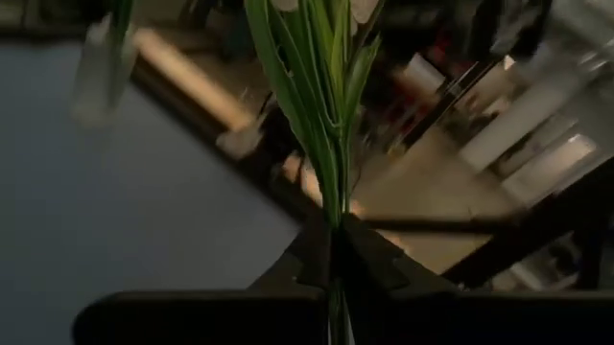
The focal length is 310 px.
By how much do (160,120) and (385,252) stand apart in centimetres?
51.2

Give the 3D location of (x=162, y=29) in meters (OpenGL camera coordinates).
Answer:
(-1.277, 1.277, -2.688)

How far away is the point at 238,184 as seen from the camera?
0.504 metres

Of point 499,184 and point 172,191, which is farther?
point 499,184

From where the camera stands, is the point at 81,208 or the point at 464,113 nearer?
the point at 81,208

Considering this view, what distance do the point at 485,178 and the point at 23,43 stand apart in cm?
574.5

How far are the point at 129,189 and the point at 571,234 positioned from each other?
1.856 ft

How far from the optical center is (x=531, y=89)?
4.415m

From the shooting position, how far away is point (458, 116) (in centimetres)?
484.4

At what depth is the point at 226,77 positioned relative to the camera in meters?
2.779

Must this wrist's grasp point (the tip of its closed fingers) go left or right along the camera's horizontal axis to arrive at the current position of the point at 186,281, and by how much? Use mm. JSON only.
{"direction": "left", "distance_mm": 144}

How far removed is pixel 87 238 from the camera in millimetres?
309

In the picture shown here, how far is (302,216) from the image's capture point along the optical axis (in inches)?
20.64

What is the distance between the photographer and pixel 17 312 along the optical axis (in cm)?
24.0

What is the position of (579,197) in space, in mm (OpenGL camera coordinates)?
(342, -28, -388)

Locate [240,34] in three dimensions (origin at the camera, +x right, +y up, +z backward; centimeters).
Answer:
(-72.8, 150.0, -327.8)

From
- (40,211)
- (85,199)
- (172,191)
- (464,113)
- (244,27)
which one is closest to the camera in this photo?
(40,211)

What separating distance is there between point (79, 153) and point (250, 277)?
257 millimetres

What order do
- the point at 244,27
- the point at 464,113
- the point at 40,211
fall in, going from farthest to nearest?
the point at 464,113 > the point at 244,27 > the point at 40,211

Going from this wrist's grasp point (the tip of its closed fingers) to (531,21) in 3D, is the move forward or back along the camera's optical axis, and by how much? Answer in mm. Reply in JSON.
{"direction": "forward", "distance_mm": 93}

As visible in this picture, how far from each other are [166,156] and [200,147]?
0.238 feet

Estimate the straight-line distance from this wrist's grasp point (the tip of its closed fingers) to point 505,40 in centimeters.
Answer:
19.2

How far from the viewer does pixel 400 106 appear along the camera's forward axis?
11.470 feet

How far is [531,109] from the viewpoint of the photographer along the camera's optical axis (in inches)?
177.04

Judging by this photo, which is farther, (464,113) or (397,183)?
(464,113)

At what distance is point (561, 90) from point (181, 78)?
5.372 metres

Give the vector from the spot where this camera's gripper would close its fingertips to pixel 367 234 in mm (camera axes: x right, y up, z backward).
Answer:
(6, 3, 23)
